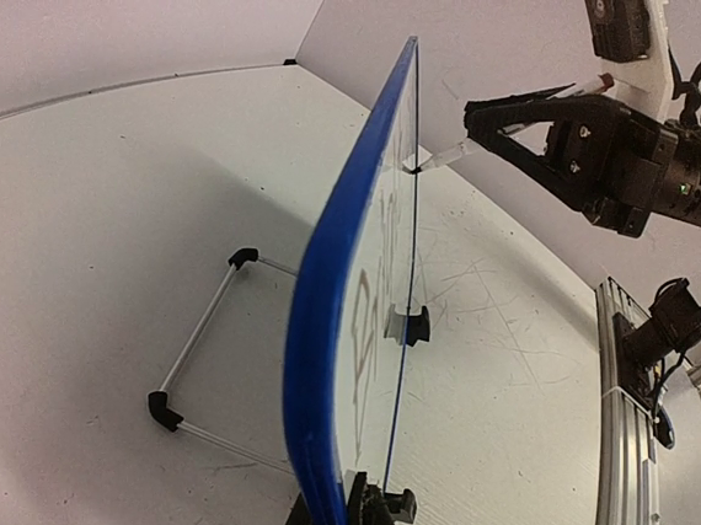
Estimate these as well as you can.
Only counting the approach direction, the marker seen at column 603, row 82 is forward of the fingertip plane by 6 inches.
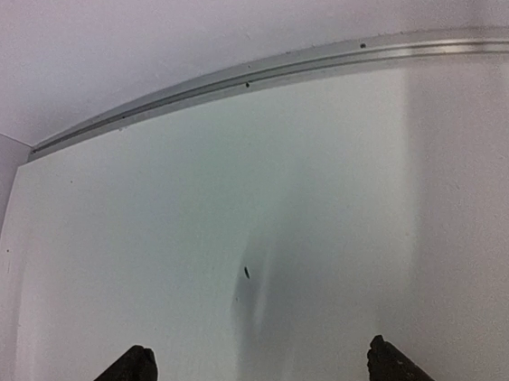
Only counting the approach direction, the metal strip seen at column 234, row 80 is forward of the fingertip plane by 6 inches.
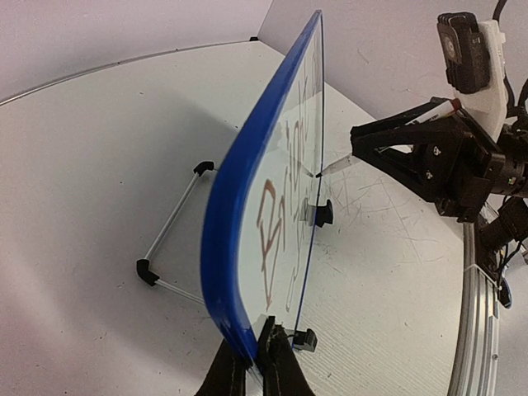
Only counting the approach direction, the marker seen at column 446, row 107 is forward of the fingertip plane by 5 inches.
